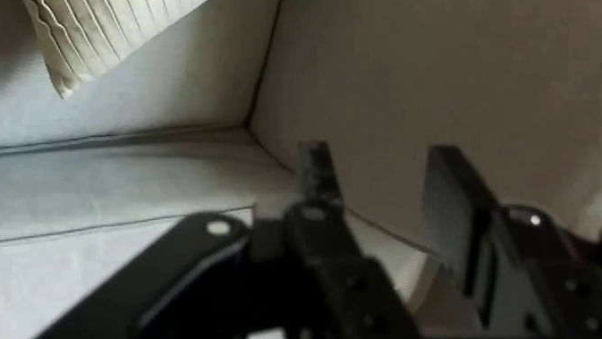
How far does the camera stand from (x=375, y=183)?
595 mm

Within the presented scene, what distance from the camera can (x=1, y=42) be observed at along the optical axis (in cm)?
51.2

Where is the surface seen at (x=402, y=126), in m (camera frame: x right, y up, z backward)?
(0.085, 0.037, -0.561)

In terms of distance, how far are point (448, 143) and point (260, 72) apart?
8.85 inches

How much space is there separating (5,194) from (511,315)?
0.488 metres

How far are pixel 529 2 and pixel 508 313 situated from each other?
401mm

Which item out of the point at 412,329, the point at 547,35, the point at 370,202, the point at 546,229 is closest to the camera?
the point at 412,329

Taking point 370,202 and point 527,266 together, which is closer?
point 527,266

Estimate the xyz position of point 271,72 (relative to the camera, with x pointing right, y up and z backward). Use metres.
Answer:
(-0.030, 0.098, -0.657)

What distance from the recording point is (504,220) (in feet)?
0.434

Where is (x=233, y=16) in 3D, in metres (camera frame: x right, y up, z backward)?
(-0.067, 0.150, -0.629)

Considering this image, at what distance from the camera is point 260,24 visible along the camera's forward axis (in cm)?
64.9

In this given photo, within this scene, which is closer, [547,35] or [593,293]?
[593,293]

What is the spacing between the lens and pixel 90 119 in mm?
594

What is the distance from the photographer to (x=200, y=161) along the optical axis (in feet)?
2.044

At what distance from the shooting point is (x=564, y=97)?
0.473 meters

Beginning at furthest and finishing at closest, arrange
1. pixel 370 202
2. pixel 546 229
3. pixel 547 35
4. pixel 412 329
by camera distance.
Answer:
1. pixel 370 202
2. pixel 547 35
3. pixel 546 229
4. pixel 412 329

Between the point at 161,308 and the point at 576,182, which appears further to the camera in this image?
the point at 576,182

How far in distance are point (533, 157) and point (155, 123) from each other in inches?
13.52

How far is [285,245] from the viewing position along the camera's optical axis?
0.403 ft

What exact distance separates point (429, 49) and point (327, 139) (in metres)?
0.137

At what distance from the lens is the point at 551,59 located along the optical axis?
472 millimetres

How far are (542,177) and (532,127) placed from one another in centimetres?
3.7
